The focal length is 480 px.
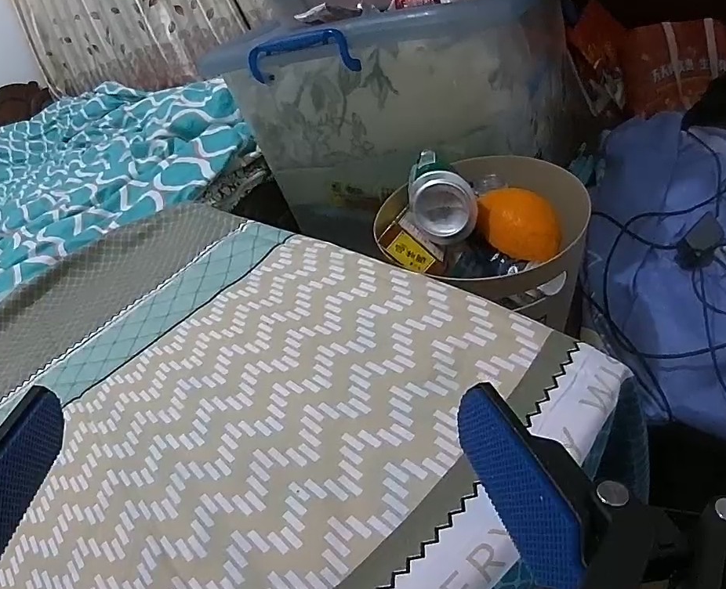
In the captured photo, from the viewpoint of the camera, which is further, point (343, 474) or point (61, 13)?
point (61, 13)

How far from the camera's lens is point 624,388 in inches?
10.14

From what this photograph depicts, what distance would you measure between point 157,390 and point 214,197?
0.44 m

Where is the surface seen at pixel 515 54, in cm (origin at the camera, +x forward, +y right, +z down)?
(49.8, 19.1, -27.1)

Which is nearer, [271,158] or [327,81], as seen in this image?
[327,81]

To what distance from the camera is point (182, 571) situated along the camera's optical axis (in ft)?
0.71

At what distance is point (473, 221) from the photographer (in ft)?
1.34

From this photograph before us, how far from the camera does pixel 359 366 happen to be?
31.3 cm

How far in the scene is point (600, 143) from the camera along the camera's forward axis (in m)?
0.76

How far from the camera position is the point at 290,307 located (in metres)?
0.38

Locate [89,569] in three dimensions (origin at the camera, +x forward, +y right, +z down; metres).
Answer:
(0.218, -0.150, 0.169)

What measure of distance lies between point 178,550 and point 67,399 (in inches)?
8.09

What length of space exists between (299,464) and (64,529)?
16.4cm

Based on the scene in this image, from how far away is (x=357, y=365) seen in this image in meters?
0.31

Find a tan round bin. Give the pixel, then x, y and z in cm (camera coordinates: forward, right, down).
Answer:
[570, 221], at (42.6, 20.0, -6.5)

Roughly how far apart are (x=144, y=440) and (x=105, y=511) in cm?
6.1

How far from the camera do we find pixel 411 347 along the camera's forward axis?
1.032 ft
